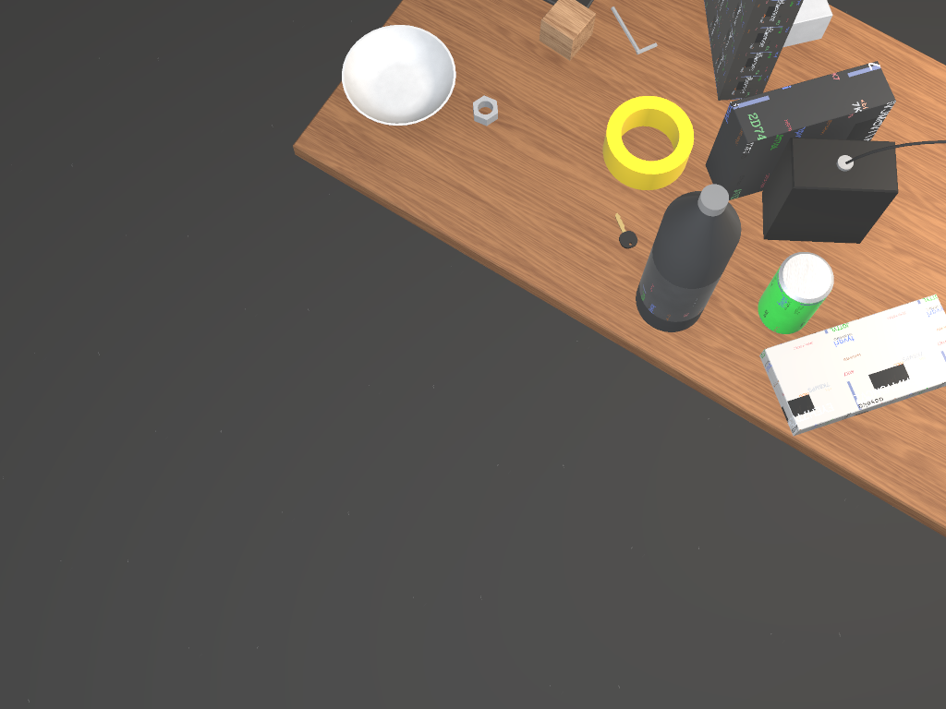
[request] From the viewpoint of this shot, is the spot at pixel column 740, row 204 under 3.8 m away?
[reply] Yep.
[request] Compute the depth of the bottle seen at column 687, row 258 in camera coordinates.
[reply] About 1.39 m.
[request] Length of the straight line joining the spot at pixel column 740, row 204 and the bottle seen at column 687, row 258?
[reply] About 0.31 m.
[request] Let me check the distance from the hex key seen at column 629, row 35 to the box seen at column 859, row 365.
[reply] About 0.55 m.
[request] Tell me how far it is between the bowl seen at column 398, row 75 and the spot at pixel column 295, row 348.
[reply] About 0.71 m.
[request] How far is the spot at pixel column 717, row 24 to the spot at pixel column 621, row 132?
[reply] About 0.20 m.
